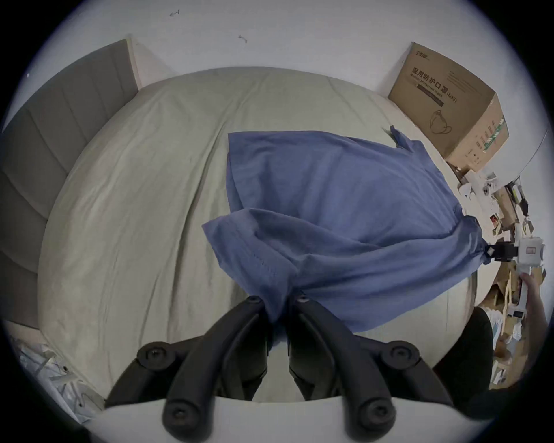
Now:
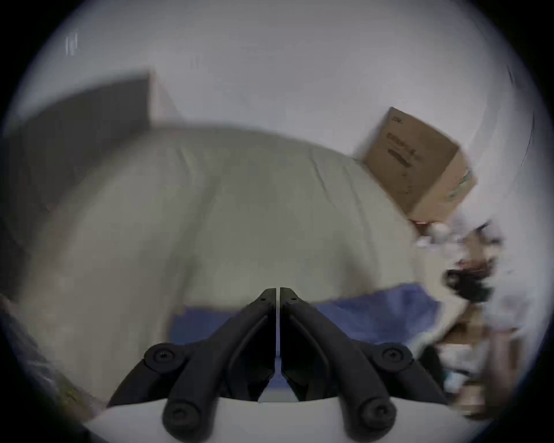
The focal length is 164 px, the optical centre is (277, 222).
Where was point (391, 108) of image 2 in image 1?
[413, 43]
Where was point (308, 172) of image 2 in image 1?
[335, 102]
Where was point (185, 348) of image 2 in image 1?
on the gripper
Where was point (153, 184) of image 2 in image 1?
[146, 139]
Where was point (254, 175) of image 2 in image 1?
[271, 106]
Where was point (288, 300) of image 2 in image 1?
on the gripper
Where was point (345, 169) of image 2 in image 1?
[374, 102]
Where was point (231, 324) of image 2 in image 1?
on the gripper
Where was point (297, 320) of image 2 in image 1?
on the gripper
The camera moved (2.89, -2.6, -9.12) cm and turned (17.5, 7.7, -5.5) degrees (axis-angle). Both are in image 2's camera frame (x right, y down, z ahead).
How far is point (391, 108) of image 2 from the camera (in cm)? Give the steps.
Match in image 1: (413, 43)
Lens distortion: too large to triangulate
Depth by eye ≈ 78.1 cm
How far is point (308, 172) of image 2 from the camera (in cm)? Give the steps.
Match in image 1: (335, 102)
Lens distortion: too large to triangulate
Depth by eye ≈ 61.7 cm
